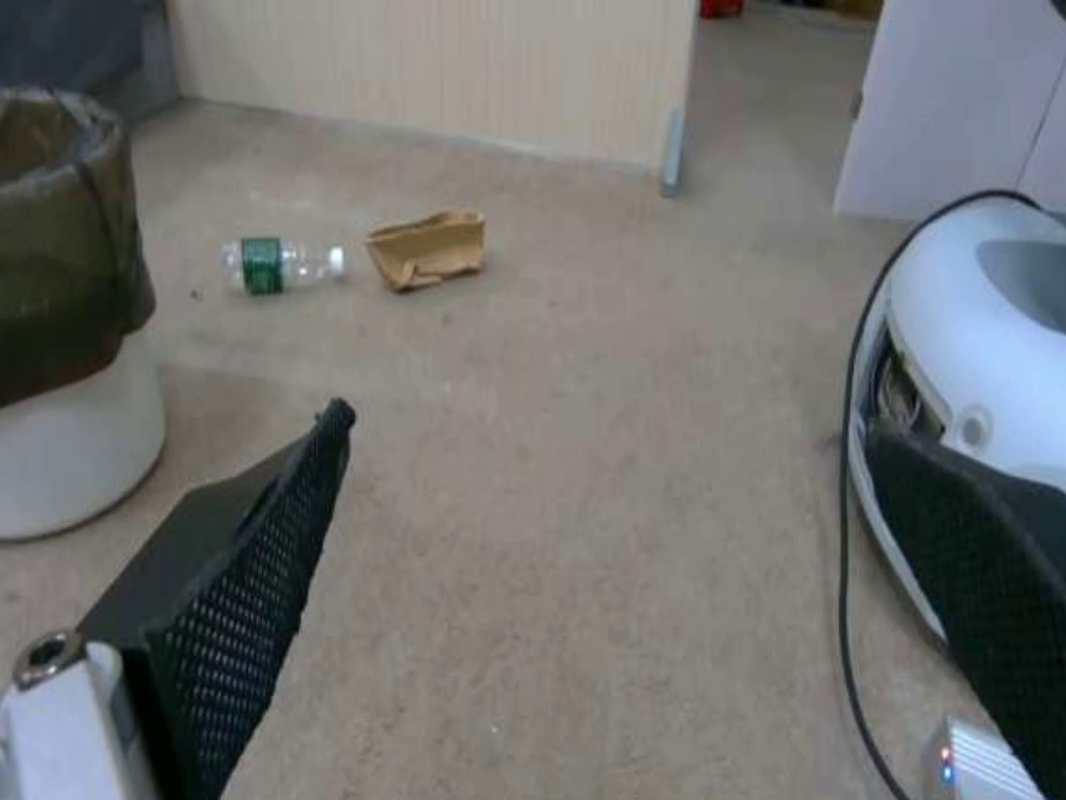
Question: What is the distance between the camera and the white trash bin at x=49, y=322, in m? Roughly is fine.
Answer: It's 0.51 metres away.

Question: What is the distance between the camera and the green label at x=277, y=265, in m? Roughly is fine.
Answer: It's 0.91 metres away.

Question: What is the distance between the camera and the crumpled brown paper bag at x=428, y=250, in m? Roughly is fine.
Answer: It's 0.98 metres away.

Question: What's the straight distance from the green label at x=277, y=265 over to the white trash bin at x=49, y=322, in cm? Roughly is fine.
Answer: About 42 centimetres, straight-line.

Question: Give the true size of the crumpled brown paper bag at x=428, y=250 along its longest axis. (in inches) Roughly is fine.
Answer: 7 inches.

